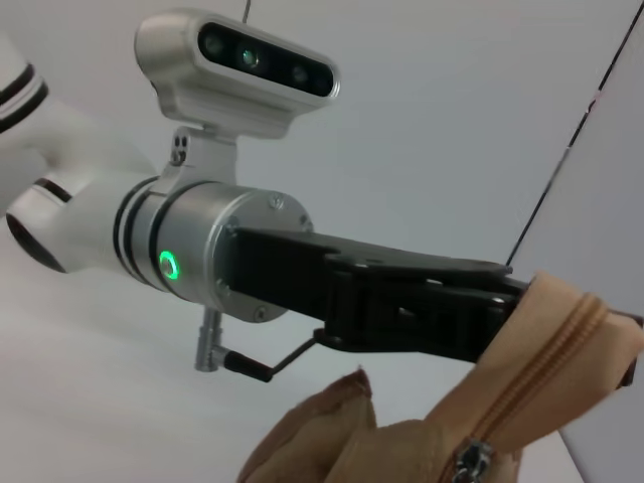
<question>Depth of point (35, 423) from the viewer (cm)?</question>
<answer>Along the camera's viewing axis, point (35, 423) is 43.0 cm out.</answer>
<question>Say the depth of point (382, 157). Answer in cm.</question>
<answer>Point (382, 157) sits 72.6 cm from the camera.</answer>
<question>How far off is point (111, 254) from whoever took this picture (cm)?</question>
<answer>Judging by eye, point (111, 254) is 30.4 cm from the camera.</answer>
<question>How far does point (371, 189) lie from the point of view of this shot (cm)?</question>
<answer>The estimated depth of point (371, 189) from the camera is 74.6 cm.</answer>
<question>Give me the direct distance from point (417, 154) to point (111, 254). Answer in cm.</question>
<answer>A straight line from point (417, 154) to point (111, 254) would be 48.5 cm long.</answer>
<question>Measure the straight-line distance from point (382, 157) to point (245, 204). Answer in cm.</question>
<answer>Measured in 3D, the distance from point (382, 157) to point (245, 204) is 49.7 cm.</answer>
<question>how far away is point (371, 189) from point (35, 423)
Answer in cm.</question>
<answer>From point (35, 423) to point (371, 189) it is 45.0 cm.</answer>
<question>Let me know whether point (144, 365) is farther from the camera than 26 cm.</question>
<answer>Yep.</answer>
